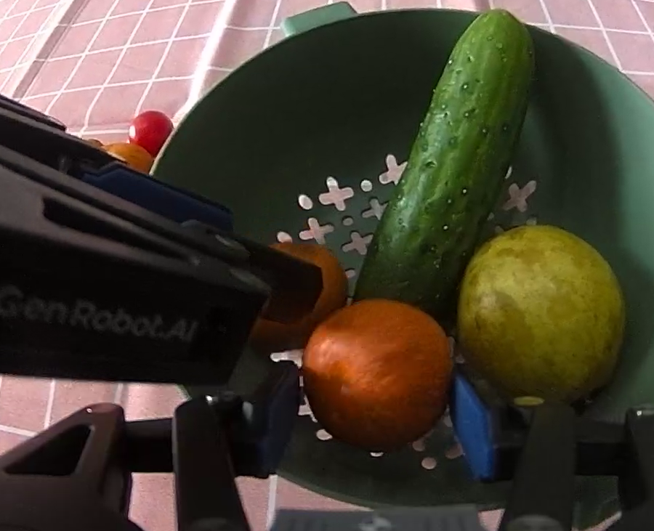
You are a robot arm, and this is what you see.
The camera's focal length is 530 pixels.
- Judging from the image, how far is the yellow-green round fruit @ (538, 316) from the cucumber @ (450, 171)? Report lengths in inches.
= 2.4
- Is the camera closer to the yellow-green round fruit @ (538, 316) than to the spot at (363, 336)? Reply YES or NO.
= NO
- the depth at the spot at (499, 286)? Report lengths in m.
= 0.174
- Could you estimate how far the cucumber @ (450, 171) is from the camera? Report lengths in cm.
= 19.1
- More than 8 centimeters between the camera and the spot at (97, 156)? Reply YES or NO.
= YES
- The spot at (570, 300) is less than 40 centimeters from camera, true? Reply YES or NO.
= YES
